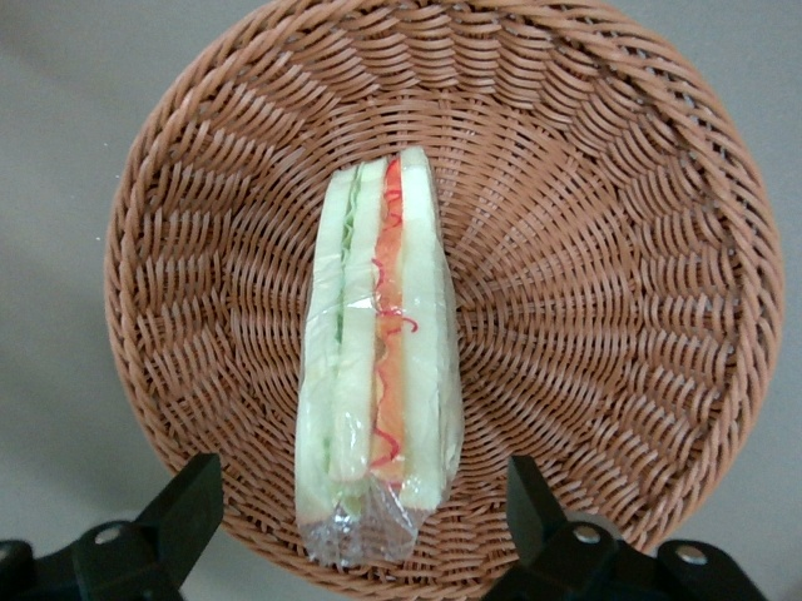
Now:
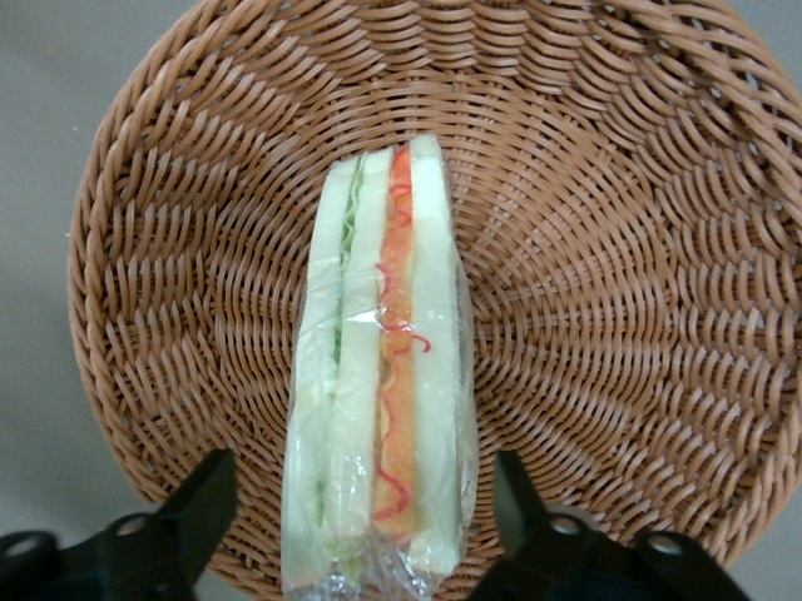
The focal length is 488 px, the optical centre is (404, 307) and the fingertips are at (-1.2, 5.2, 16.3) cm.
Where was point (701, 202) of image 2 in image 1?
[655, 202]
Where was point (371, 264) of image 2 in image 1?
[367, 259]
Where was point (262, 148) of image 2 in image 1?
[271, 159]
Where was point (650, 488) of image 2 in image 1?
[620, 457]
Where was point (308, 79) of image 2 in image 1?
[312, 99]
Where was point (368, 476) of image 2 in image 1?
[365, 430]
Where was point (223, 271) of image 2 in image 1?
[238, 268]
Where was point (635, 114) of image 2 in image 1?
[596, 126]
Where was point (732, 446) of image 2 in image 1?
[687, 415]
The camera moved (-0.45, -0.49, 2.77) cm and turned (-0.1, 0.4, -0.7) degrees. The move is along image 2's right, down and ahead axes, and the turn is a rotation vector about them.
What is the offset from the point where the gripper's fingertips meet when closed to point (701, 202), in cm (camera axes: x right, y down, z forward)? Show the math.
In image 1: (655, 202)
Lens distortion: small
Without the rotation = (655, 202) rotated by (0.1, -0.4, 0.7) degrees = (652, 205)
Parallax in x = 652 - 701 = -49 px
Pixels from centre = 652 - 404 = 248 px
Depth = (focal length * move right - pixels from centre * move ahead) / parallax = (488 * (-0.45) - 248 * 2.77) / (-49) = (-219.6 - 686.96) / (-49) = -906.56 / (-49) = 18.5 cm
Right of the camera = (x - centre x) * depth / focal length = (701 - 404) * 18.5 / 488 = 11.3 cm
Down from the camera = (y - centre y) * depth / focal length = (202 - 307) * 18.5 / 488 = -4.0 cm
From the fingertips = (right, down, depth) - fingertips = (11.3, -4.0, 18.5) - (-1.2, 5.2, 16.3) = (12.5, -9.2, 2.2) cm
Between the fingers? no
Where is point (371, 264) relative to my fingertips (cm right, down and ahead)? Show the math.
In image 1: (367, 259)
Lens distortion: small
Without the rotation = (367, 259) rotated by (0.1, -0.4, 0.7) degrees = (364, 258)
Parallax in x = 364 - 371 = -7 px, too small to triangulate
Estimated depth ~ 15.8 cm
Right of the camera = (x - centre x) * depth / focal length = (371 - 404) * 15.8 / 488 = -1.1 cm
Down from the camera = (y - centre y) * depth / focal length = (264 - 307) * 15.8 / 488 = -1.4 cm
From the fingertips = (right, down, depth) - fingertips = (-1.1, -1.4, 15.8) - (-1.2, 5.2, 16.3) = (0.1, -6.6, -0.5) cm
Between the fingers? no
